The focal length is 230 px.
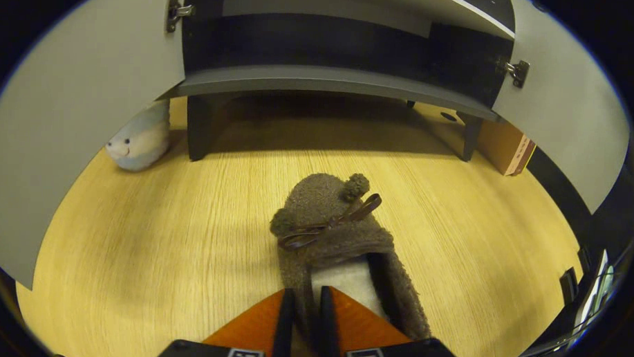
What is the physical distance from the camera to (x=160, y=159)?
28.7 centimetres

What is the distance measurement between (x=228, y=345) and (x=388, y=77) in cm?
35.6

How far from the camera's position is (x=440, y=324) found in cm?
14.5

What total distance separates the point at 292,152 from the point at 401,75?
0.744 feet

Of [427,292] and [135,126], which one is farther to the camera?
[135,126]

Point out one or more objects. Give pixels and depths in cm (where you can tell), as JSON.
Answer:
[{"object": "shoe cabinet", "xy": [334, 81], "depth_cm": 22.7}, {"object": "cardboard box", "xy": [504, 147]}, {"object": "wooden floor", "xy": [162, 247], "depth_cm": 18.1}, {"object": "brown fuzzy slipper", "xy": [341, 247]}, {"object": "small pale plush toy", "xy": [140, 143], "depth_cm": 24.3}]

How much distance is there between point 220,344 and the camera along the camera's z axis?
0.213 ft

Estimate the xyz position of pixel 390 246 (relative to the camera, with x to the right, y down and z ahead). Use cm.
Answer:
(5.6, 5.7, 15.3)

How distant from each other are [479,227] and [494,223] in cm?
4.5

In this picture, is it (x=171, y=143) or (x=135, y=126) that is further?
(x=171, y=143)

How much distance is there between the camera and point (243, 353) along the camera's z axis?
0.057m

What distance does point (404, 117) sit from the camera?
477 millimetres

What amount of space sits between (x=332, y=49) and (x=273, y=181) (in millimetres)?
347

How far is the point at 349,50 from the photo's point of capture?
39.9 cm

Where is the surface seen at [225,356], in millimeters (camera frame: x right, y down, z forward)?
(-34, 77, 52)

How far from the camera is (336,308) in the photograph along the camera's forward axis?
0.108 m

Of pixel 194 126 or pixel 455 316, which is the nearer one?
pixel 455 316

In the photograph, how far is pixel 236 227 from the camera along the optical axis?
0.707 ft
